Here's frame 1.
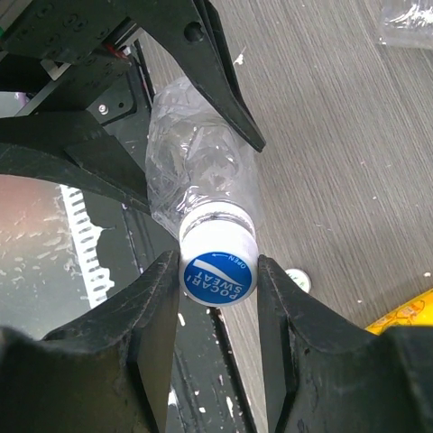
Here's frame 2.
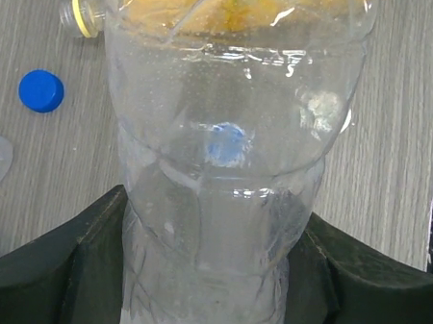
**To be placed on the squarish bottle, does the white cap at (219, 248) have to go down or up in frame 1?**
up

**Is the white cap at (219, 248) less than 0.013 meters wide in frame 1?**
no

